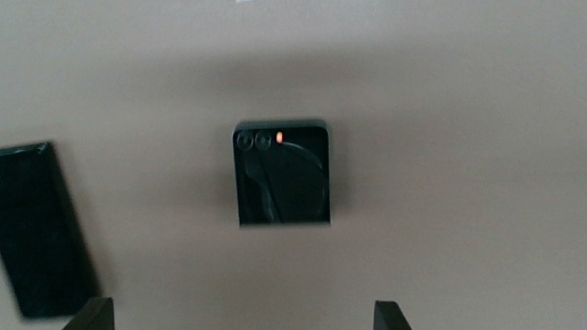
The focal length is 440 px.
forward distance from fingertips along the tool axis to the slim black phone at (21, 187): 18.4 centimeters
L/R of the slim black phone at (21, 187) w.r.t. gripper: Left
